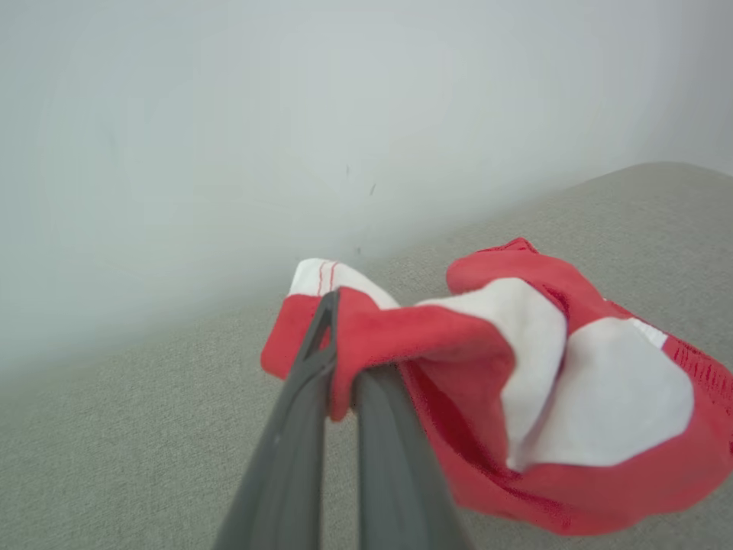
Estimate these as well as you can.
Tell me the distance between the camera and pixel (x=88, y=197). [mm] Answer: Approx. 334 millimetres
distance from camera to pixel (x=119, y=526), in mm? Answer: Approx. 192 millimetres
Report the depth value at pixel (x=592, y=59). [mm] Answer: Approx. 513 millimetres
distance camera pixel (x=327, y=242)
[mm] Answer: Approx. 489 millimetres
What's the distance from my viewpoint to pixel (x=699, y=239), in mm? Answer: Approx. 360 millimetres
What's the depth to pixel (x=525, y=106), in mm? Answer: Approx. 509 millimetres
